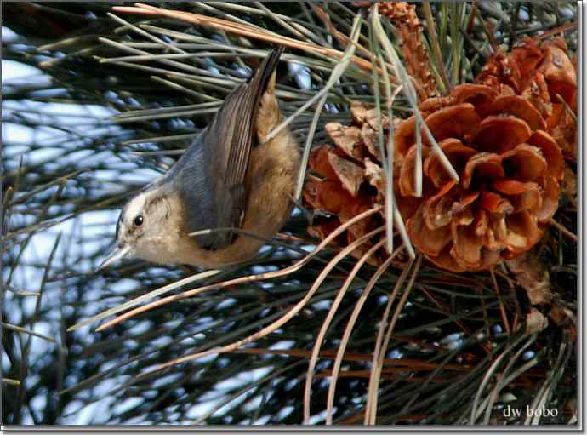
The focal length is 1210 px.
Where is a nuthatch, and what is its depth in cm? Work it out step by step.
Pixel: (218, 186)
Edges: (105, 266), (282, 48)
Span in the image = √((282 - 105)² + (266 - 48)²) = 281 px
Real span ≈ 10.5 cm
Depth = focal length × real span / span in the image = 1210 × 10.5 / 281 = 45.2 cm
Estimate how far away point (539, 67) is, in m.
0.331
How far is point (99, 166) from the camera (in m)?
0.418
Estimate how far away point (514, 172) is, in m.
0.324
